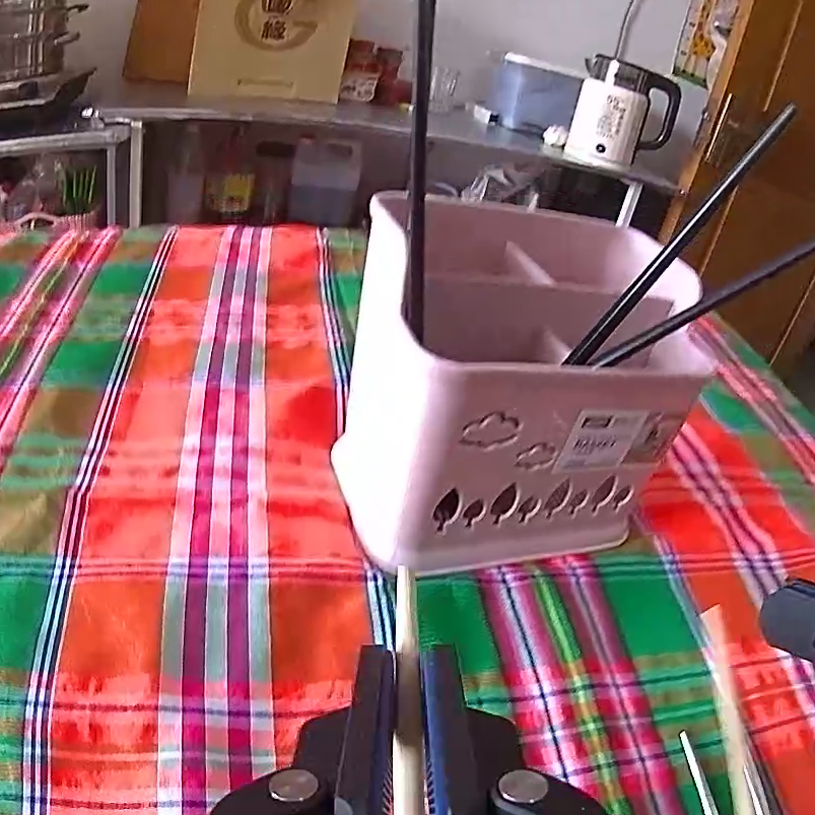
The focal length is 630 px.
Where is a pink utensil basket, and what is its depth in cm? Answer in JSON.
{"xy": [472, 453], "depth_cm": 24.2}
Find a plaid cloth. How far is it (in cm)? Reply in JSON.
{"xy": [66, 576], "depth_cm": 23.5}
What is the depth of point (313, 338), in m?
0.407
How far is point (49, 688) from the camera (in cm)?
19.7
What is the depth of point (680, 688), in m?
0.261
